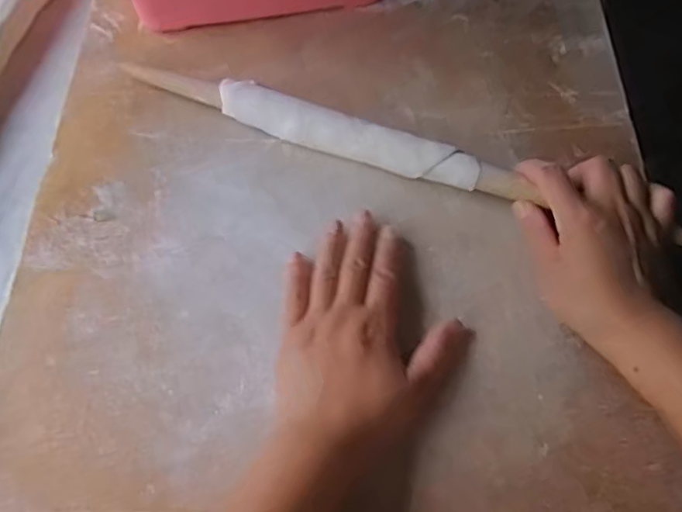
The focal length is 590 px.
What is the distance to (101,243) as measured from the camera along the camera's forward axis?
0.426m

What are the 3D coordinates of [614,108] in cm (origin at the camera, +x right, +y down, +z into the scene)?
(21.8, -11.7, 47.3)

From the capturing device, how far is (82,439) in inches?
14.37

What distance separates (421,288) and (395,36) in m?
0.235

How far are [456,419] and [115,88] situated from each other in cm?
37.2

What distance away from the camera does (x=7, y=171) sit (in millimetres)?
474

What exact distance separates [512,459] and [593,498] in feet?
0.161

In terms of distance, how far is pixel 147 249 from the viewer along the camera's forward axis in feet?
1.391

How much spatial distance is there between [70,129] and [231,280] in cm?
19.1

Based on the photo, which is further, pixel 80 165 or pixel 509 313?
pixel 80 165

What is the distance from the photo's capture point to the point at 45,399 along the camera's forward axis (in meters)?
0.375

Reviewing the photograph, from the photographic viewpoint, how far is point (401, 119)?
18.65 inches

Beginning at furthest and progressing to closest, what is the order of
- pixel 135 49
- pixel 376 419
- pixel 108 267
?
pixel 135 49 > pixel 108 267 > pixel 376 419

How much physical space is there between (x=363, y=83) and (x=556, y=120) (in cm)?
15.7

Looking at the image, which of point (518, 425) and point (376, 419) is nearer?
point (376, 419)

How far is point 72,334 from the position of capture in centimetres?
39.4

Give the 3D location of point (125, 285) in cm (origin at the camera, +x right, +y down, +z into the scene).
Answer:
(-14.9, 2.0, 41.1)

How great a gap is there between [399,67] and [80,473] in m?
0.379

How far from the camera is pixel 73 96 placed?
0.487 m

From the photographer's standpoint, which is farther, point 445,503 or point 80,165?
point 80,165

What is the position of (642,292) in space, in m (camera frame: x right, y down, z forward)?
(0.182, 0.022, 0.357)

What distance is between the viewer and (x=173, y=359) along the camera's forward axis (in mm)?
387

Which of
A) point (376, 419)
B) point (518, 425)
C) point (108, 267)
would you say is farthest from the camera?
point (108, 267)
